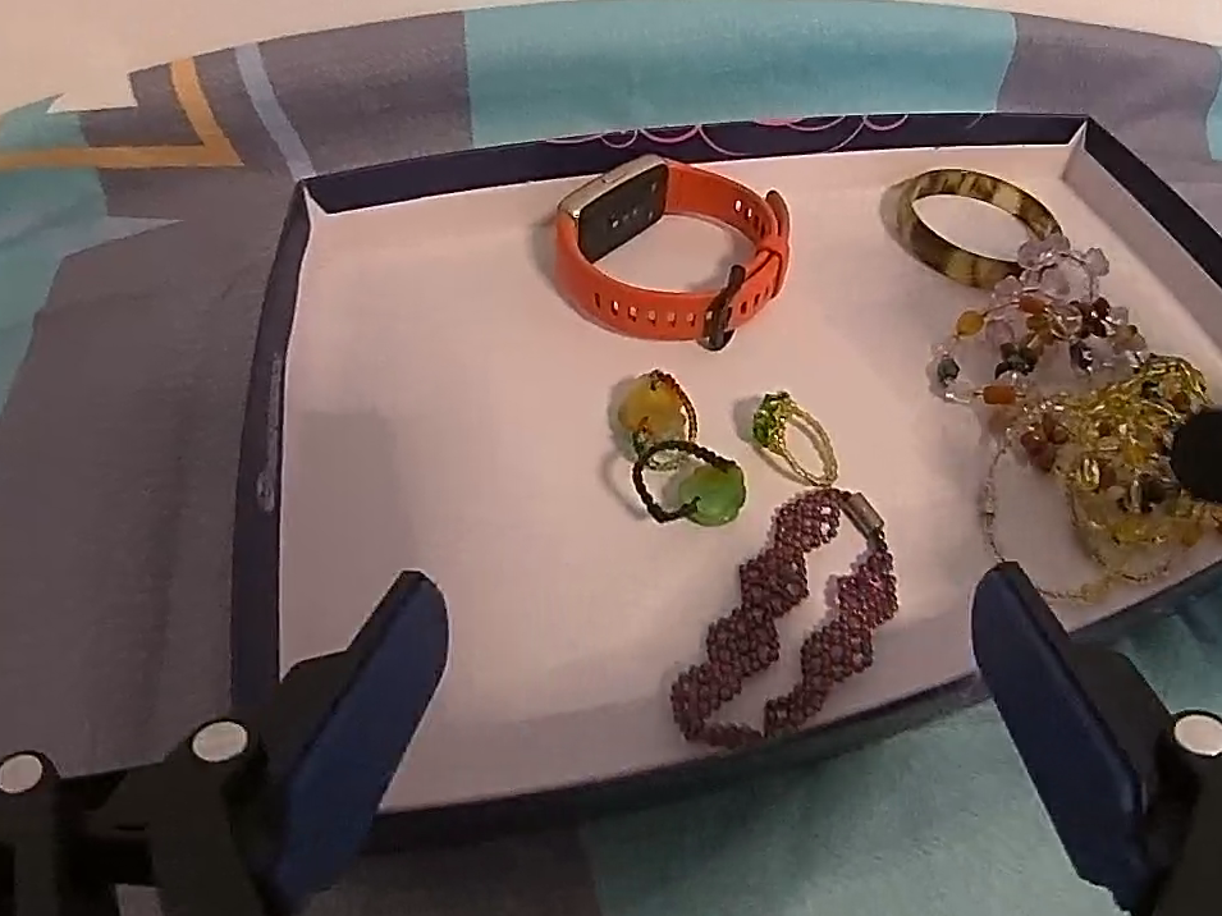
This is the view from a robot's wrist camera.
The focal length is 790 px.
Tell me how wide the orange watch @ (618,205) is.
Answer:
6.6 cm.
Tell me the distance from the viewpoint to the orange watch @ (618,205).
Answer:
23.1 cm.
